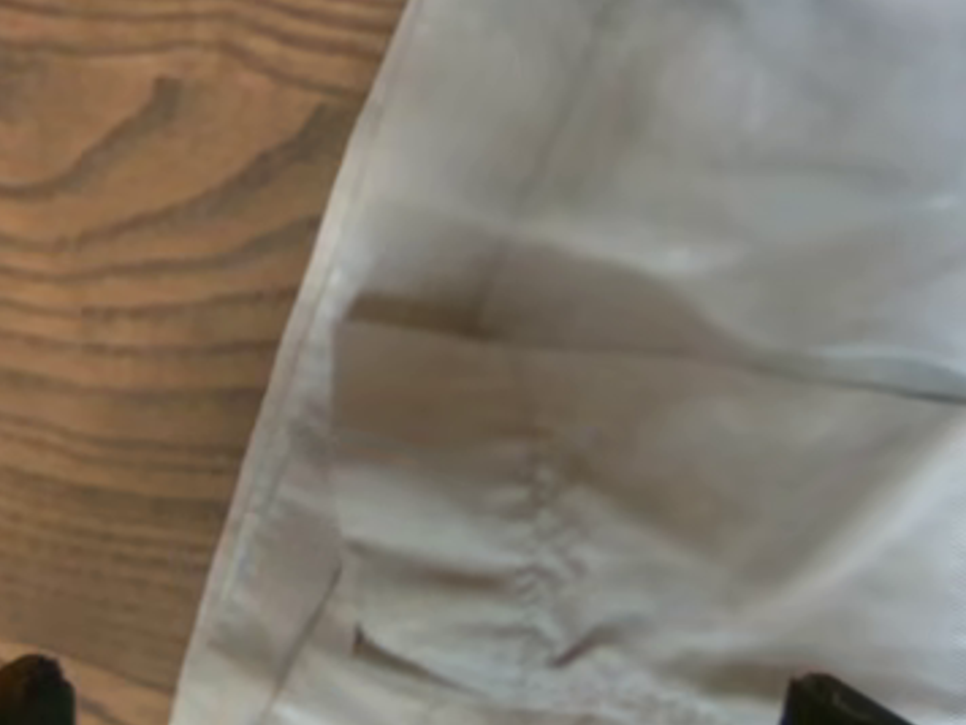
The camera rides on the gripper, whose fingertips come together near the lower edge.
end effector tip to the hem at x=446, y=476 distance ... 3 inches
